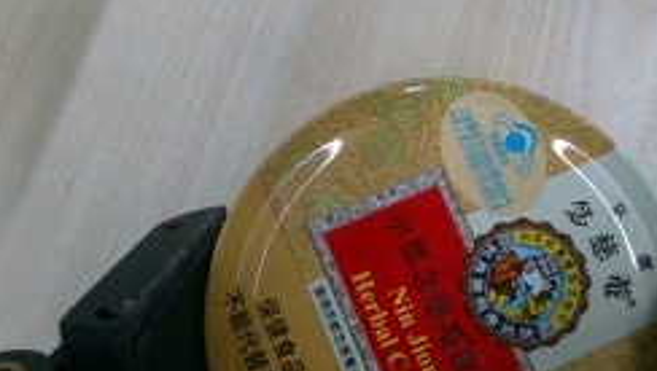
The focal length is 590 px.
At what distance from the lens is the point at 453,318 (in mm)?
76

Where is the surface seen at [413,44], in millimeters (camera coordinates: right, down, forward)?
(18, -30, 123)

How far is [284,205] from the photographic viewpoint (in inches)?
3.18

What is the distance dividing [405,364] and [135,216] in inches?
2.64

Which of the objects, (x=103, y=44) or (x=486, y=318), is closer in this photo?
(x=486, y=318)

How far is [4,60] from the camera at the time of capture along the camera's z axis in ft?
0.42

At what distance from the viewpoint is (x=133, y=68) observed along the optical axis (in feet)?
0.41

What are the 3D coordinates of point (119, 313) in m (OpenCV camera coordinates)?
(-0.024, 0.015, 0.069)

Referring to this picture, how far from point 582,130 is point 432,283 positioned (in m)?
0.03

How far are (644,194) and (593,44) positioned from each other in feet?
0.18

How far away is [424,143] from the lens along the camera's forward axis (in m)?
0.08

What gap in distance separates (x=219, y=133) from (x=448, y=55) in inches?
1.97

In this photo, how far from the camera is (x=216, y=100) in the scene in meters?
0.12

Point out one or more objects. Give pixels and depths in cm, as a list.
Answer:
- round candy tin (448, 307): 7.6 cm

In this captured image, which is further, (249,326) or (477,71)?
(477,71)

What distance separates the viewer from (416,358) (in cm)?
7.5

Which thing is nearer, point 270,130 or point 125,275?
point 125,275

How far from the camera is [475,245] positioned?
77 millimetres
